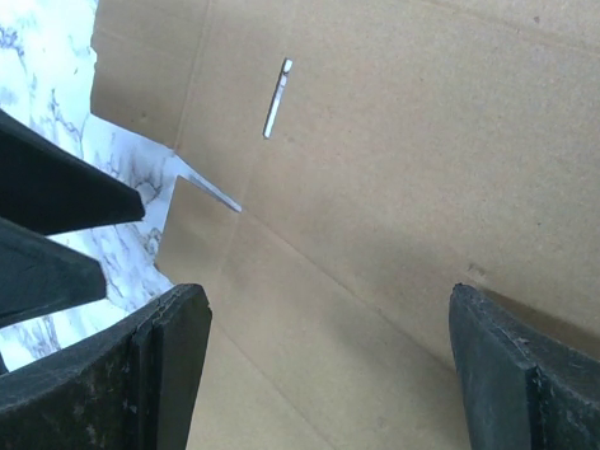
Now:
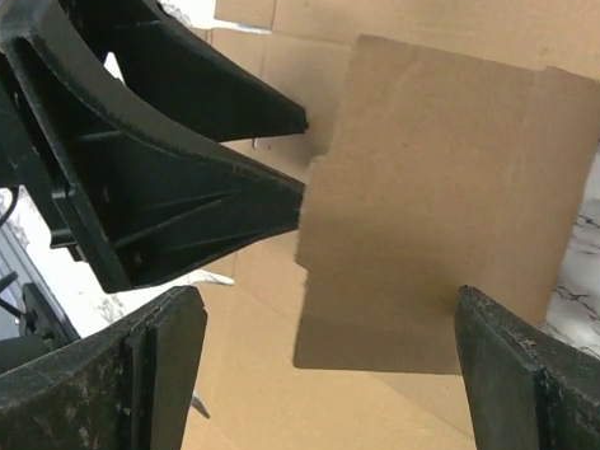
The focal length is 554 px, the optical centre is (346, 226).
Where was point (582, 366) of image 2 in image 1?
on the gripper
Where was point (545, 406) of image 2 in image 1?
on the gripper
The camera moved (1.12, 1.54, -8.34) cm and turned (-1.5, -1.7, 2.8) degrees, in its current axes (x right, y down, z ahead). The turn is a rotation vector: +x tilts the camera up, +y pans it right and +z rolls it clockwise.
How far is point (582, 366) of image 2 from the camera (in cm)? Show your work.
Same point in image 1: it moves with the camera, so can't triangulate
Estimated depth: about 8.8 cm
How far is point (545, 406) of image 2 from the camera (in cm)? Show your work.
Same point in image 1: it moves with the camera, so can't triangulate
Estimated depth: about 8.0 cm
